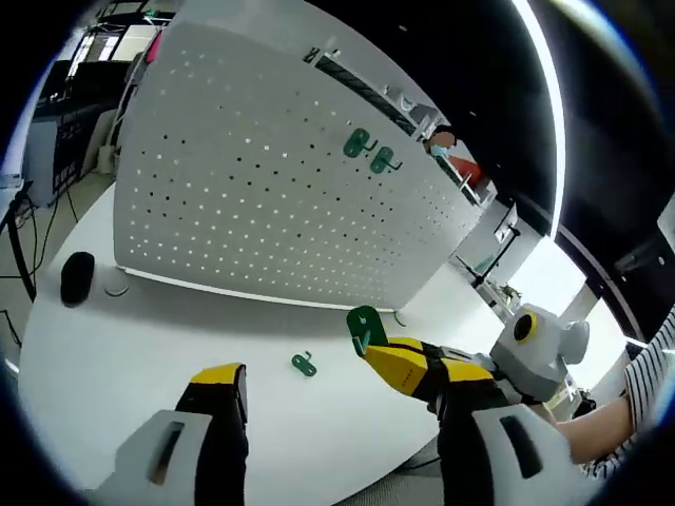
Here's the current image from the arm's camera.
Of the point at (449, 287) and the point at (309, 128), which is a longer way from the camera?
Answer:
the point at (449, 287)
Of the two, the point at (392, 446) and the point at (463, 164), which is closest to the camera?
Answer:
the point at (392, 446)
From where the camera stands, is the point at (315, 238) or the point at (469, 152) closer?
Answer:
the point at (315, 238)
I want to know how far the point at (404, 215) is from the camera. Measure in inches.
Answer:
15.6 in
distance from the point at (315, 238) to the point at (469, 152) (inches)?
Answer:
177.6 in
